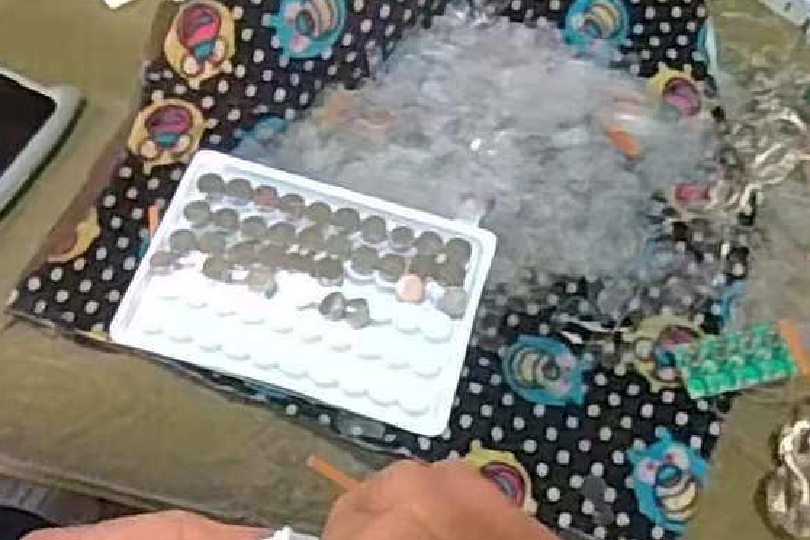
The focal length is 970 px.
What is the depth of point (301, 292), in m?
0.380
